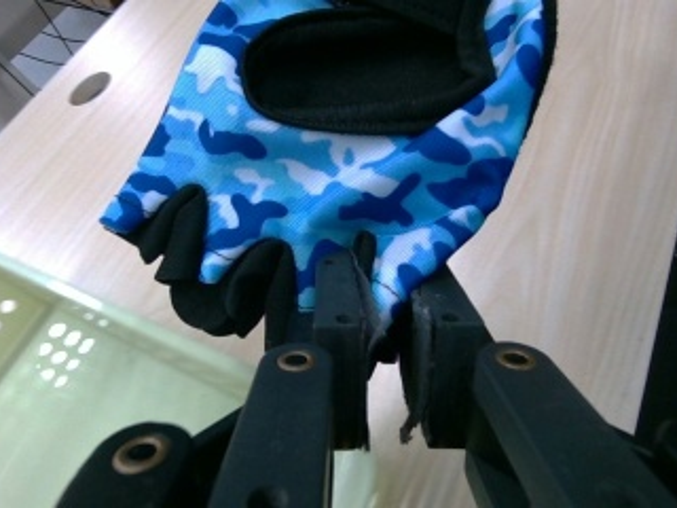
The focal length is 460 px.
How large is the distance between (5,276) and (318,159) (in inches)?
11.35

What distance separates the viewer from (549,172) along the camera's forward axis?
25.1cm

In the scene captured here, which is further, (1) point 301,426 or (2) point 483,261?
(2) point 483,261

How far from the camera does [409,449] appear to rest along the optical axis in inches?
8.00

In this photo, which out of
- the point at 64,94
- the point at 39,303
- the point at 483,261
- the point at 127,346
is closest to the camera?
the point at 483,261

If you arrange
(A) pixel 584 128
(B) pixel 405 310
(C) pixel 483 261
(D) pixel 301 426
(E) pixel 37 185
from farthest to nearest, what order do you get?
(E) pixel 37 185
(A) pixel 584 128
(C) pixel 483 261
(B) pixel 405 310
(D) pixel 301 426

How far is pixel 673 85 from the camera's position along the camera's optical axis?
25.4cm

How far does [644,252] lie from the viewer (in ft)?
0.70

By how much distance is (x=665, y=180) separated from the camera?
22.8 cm

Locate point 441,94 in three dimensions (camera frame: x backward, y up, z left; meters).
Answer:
(-0.087, 0.030, -0.019)

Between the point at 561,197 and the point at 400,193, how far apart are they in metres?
0.19

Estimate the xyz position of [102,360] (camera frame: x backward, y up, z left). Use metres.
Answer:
(-0.280, -0.065, 0.144)

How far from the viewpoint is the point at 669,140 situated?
0.24 metres

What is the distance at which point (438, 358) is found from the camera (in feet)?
0.23

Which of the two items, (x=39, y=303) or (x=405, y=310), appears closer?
(x=405, y=310)

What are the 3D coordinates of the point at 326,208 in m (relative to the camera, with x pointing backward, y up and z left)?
(-0.091, 0.009, 0.002)

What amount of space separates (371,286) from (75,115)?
1.525 feet

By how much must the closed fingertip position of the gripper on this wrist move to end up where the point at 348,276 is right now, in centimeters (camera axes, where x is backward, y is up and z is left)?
(2.8, 0.3, 0.8)

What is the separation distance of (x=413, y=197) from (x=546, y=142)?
20.9 centimetres

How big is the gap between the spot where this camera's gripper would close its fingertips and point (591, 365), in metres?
0.14

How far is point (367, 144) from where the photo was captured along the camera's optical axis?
90mm

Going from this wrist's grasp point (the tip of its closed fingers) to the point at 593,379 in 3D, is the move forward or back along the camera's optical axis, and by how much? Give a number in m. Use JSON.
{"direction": "forward", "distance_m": 0.081}

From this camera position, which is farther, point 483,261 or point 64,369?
point 64,369

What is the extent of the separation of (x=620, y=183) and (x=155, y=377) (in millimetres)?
274

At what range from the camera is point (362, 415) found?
74 mm

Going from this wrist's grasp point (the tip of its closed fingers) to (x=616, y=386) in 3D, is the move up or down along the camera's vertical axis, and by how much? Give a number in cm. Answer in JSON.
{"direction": "down", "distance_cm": 4.8}

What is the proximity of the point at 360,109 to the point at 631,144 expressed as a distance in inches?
8.67
